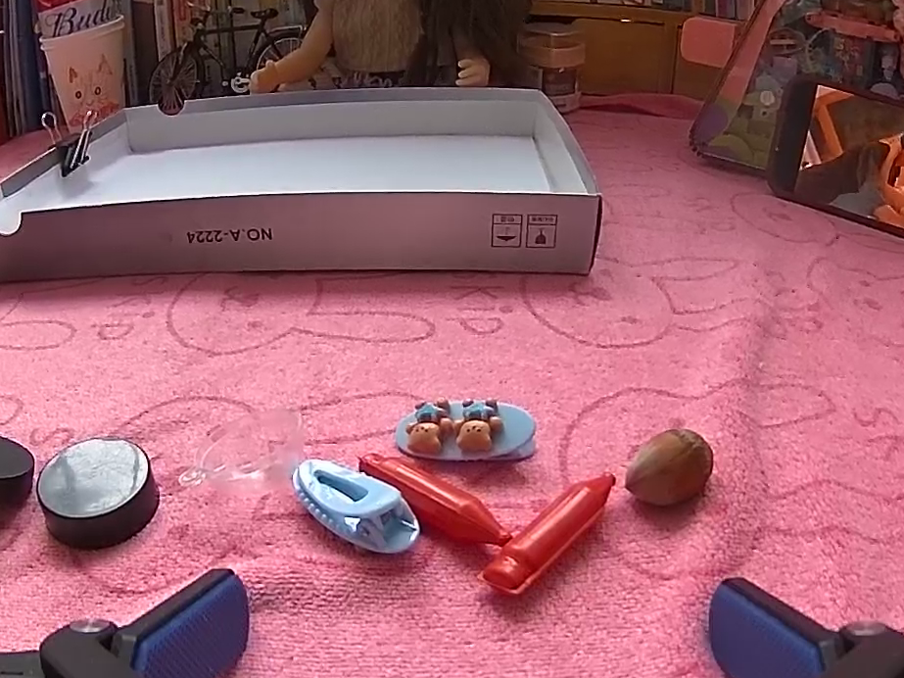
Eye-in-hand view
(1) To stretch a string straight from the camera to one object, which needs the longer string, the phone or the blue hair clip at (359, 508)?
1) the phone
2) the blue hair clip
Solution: 1
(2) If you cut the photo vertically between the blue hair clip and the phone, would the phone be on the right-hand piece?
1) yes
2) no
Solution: 1
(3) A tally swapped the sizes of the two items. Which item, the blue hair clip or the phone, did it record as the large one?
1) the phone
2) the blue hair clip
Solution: 2
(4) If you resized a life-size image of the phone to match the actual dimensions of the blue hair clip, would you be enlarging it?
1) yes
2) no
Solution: 2
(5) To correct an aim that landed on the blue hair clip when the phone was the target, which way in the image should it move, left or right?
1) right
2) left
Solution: 1
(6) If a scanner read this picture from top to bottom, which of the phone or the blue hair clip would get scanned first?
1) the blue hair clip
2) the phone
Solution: 2
